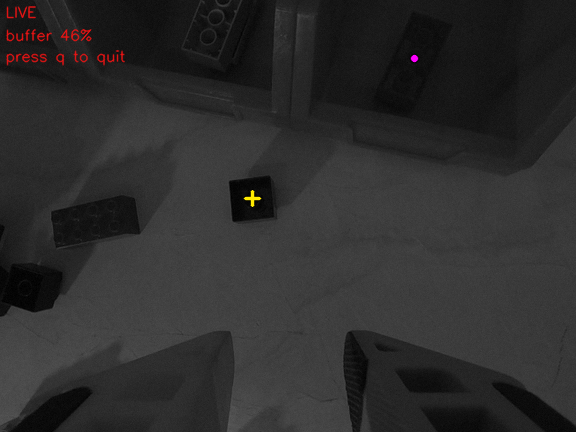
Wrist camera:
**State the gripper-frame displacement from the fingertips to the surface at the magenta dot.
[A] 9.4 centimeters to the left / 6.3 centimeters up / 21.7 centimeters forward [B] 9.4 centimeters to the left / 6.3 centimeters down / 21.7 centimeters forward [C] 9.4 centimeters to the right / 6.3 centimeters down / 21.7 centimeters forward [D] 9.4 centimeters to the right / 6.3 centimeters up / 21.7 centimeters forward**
[D] 9.4 centimeters to the right / 6.3 centimeters up / 21.7 centimeters forward

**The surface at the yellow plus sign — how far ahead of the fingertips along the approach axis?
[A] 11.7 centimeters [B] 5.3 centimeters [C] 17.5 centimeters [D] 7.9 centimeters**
[C] 17.5 centimeters

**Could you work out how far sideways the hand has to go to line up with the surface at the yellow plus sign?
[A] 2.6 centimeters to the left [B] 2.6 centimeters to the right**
[A] 2.6 centimeters to the left

